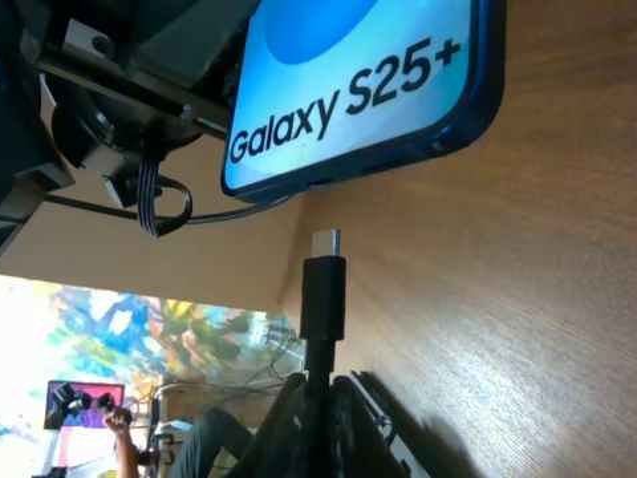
Measured from the camera, the spot at (512,266) is 33.2cm away.
The spot at (59,357) sits 233.7cm from the camera.
From where the picture was taken, the spot at (396,186) is about 51.2cm away.
The real-world distance between the spot at (512,266) and the spot at (396,186) is approximately 20.7cm.
The spot at (527,49) has a depth from the camera of 35.8cm.
In the real scene, the spot at (527,49) and the spot at (284,367) are separated by 247.8cm, point to point.
Of the spot at (381,59) and the spot at (284,367), the shallower in depth is the spot at (381,59).
The estimated distance from the spot at (344,92) to the spot at (381,59) is 1.0cm.
